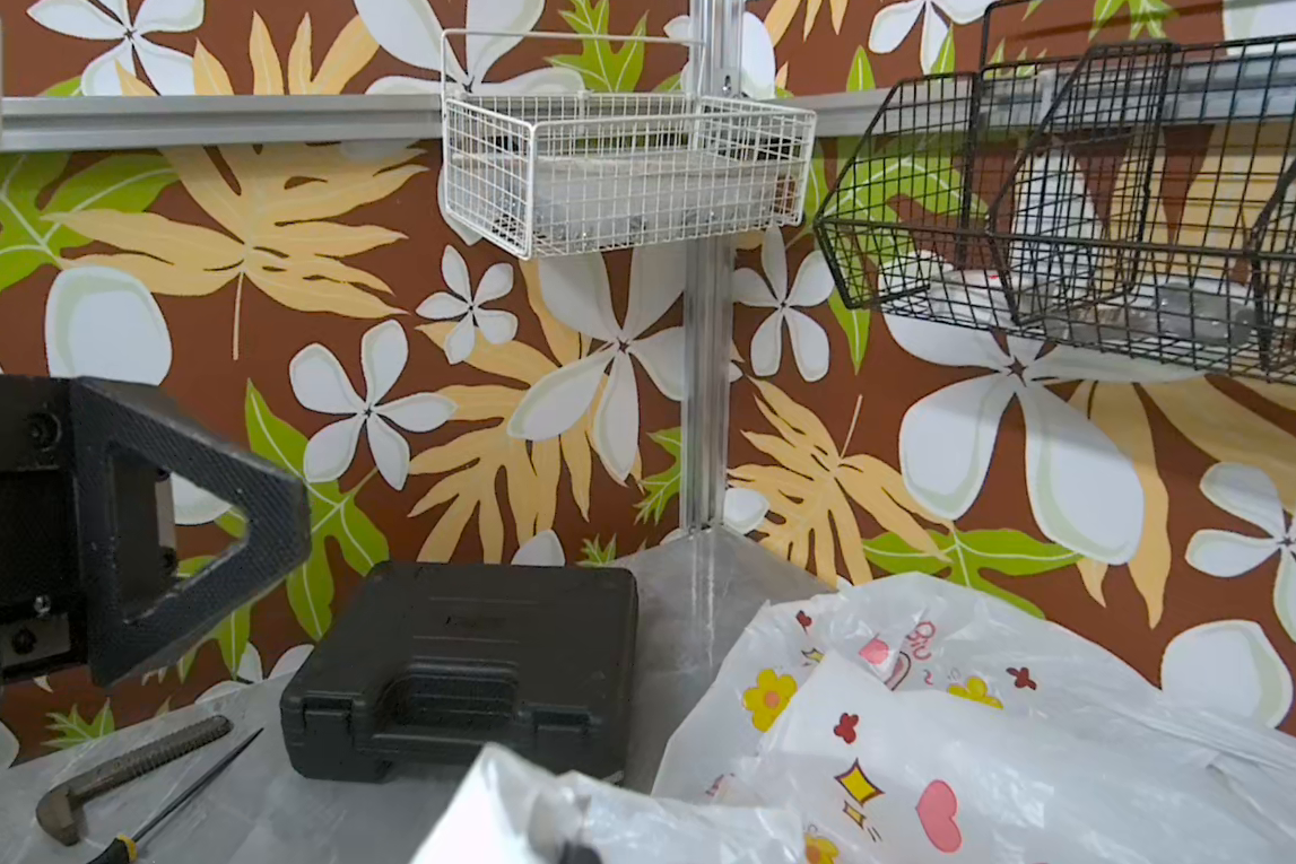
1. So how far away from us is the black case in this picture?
53 centimetres
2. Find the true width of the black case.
23 centimetres
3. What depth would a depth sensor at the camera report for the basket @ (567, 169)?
52 centimetres
